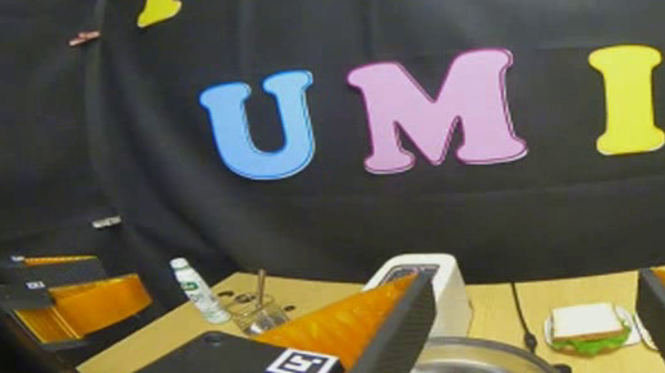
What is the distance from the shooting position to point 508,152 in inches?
28.13

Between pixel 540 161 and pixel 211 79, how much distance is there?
0.902m

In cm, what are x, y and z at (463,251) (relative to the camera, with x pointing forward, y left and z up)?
(82.7, -28.7, -16.6)

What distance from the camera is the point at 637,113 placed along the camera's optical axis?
572 mm

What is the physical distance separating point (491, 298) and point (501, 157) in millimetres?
327

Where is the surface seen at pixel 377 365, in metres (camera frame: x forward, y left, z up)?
(0.092, -0.006, -0.053)

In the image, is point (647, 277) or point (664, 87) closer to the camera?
point (647, 277)

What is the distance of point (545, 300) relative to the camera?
2.025 ft

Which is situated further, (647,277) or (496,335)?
(496,335)

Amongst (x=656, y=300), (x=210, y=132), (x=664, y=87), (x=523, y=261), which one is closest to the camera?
(x=656, y=300)

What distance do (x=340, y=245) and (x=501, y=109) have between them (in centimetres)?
54.7

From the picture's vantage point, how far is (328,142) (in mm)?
903

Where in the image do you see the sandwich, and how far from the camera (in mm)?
[587,325], 435 mm

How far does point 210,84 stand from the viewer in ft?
3.368

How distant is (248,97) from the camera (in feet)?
3.243

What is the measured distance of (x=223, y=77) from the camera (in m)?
1.009

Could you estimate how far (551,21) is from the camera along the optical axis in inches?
23.64

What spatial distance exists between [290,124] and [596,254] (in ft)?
2.616
